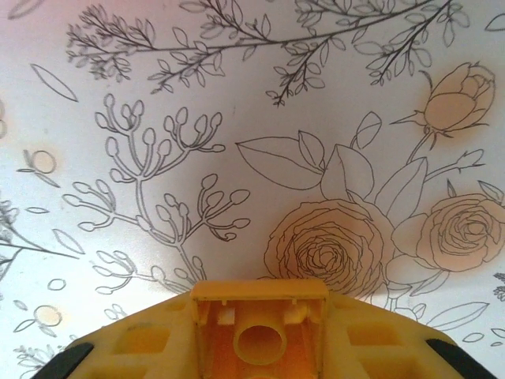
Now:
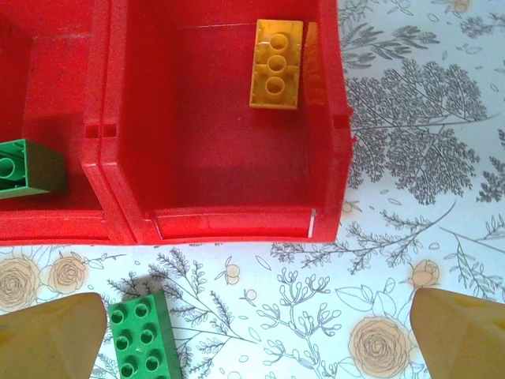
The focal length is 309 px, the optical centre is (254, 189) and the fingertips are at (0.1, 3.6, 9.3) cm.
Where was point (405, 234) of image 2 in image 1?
out of view
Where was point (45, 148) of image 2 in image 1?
out of view
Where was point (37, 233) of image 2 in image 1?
out of view
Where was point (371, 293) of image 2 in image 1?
[321, 149]
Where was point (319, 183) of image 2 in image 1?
out of view
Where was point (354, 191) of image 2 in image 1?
out of view
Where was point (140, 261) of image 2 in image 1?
out of view
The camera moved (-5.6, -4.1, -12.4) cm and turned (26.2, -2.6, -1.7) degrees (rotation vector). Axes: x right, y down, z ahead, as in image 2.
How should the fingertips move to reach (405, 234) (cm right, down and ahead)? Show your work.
Match in image 1: out of view, so can't triangulate
Estimated depth ≈ 20.9 cm
Right of the camera = (x - centre x) × depth / focal length = (405 - 254) × 20.9 / 309 = 10.2 cm
Down from the camera = (y - centre y) × depth / focal length = (234 - 189) × 20.9 / 309 = 3.0 cm
From the fingertips = (right, down, depth) - fingertips = (10.2, 3.0, 20.9) - (0.1, 3.6, 9.3) = (10.1, -0.6, 11.6) cm
Would closing now pinch that exact spot? no
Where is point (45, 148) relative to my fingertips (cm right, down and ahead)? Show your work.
Match in image 1: out of view, so can't triangulate
Estimated depth ≈ 20.7 cm
Right of the camera ≈ -14.2 cm
Down from the camera ≈ -2.7 cm
From the fingertips = (right, down, depth) - fingertips = (-14.2, -2.7, 20.7) - (0.1, 3.6, 9.3) = (-14.3, -6.3, 11.4) cm
Would closing now pinch that exact spot? no
